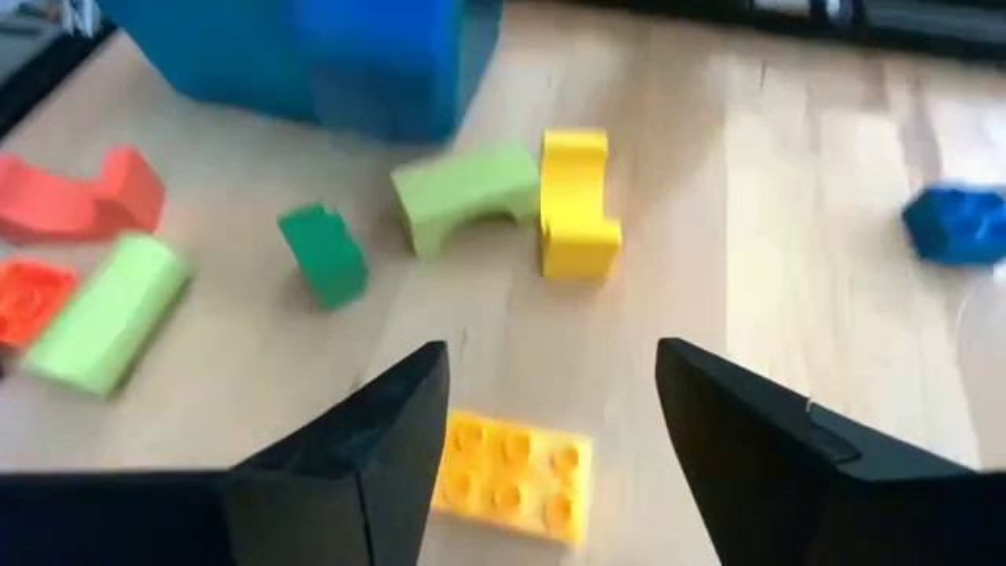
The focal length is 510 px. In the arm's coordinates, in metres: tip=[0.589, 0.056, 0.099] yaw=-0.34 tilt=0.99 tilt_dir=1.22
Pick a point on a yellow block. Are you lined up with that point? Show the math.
Yellow block: pixel (514, 466)
Spot straight below the gripper: (530, 464)
Offset right in the image ≈ -0.005 m
Offset up in the image ≈ -0.001 m
Image right, in the arm's axes = (cos(yaw), sin(yaw)) = (cos(-0.34), sin(-0.34)) = (0.943, -0.333)
Image up, in the arm's axes = (-sin(yaw), cos(yaw)) = (0.333, 0.943)
Move = offset right · image right + offset up · image up = -0.005 · (0.943, -0.333) + (-0.001) · (0.333, 0.943) = (-0.005, 0.001) m
New position = tip + move = (0.589, 0.056) + (-0.005, 0.001) = (0.584, 0.057) m
Distance to move = √((-0.005)² + 0.001²) = 0.005 m
Lined up (within 0.02 m)? 0.005 < 0.02, so yes
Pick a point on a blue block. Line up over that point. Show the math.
Blue block: pixel (954, 214)
Spot straight below the gripper: (530, 464)
Offset right in the image ≈ 0.192 m
Offset up in the image ≈ 0.107 m
Image right, in the arm's axes = (cos(yaw), sin(yaw)) = (cos(-0.34), sin(-0.34)) = (0.943, -0.333)
Image up, in the arm's axes = (-sin(yaw), cos(yaw)) = (0.333, 0.943)
Move = offset right · image right + offset up · image up = 0.192 · (0.943, -0.333) + 0.107 · (0.333, 0.943) = (0.217, 0.037) m
New position = tip + move = (0.589, 0.056) + (0.217, 0.037) = (0.806, 0.093) m
Distance to move = √(0.217² + 0.037²) = 0.220 m
Lined up to begin with (within 0.02 m)? 0.220 ≥ 0.02, so no
